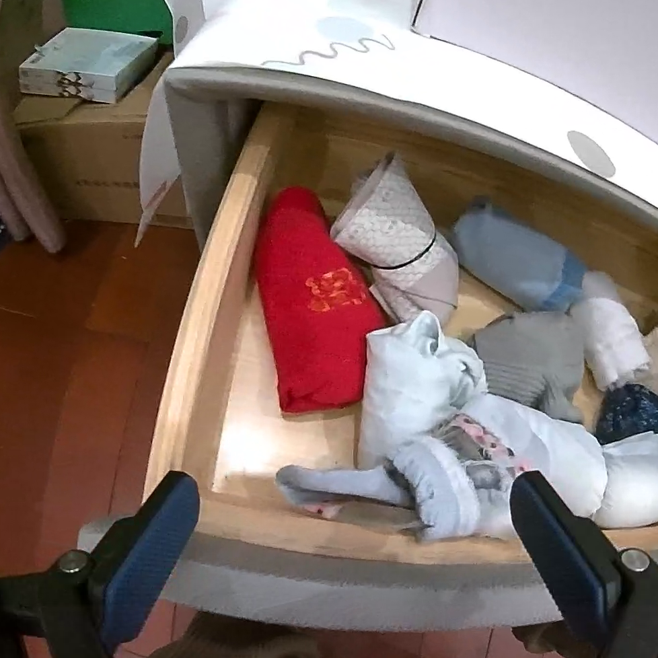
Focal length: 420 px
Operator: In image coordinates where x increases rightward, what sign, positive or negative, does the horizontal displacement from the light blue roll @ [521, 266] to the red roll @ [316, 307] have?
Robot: negative
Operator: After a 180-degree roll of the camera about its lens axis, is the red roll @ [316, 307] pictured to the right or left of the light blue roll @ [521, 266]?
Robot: right
